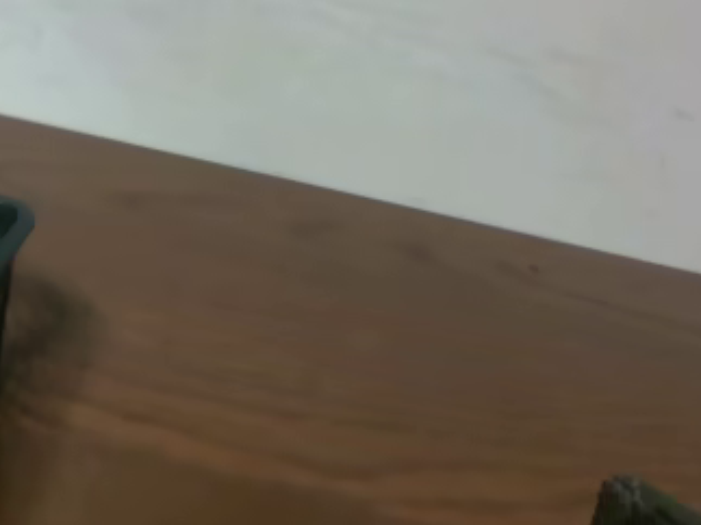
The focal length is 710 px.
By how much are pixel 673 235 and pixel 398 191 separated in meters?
0.239

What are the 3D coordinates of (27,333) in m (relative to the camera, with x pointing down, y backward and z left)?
(0.038, -0.358, 0.173)

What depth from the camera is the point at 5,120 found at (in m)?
0.576

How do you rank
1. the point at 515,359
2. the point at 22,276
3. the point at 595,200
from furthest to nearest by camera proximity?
the point at 595,200, the point at 515,359, the point at 22,276

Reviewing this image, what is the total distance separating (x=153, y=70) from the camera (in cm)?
56.1

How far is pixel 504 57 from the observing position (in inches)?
22.12

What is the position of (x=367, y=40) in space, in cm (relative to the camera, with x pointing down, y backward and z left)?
(-17.2, -55.1, -1.2)

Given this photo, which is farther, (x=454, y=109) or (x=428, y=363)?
(x=454, y=109)

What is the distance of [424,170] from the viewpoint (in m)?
0.609

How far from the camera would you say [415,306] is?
1.594 feet

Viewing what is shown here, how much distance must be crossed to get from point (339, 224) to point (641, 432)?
0.256 metres

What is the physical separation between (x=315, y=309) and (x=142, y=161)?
0.740 feet

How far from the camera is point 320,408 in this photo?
37.1 cm

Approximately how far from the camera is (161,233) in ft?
1.582

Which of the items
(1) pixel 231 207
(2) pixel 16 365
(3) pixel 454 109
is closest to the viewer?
(2) pixel 16 365

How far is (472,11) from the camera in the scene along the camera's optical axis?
54.2cm

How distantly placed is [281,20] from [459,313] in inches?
10.21

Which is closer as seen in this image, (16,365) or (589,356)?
(16,365)

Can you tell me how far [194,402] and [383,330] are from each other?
5.71 inches

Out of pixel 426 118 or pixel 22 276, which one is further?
pixel 426 118

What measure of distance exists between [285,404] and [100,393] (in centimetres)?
9.4

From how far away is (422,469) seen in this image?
0.352m

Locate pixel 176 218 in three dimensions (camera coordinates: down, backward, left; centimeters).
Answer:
(-3.3, -50.6, 12.8)
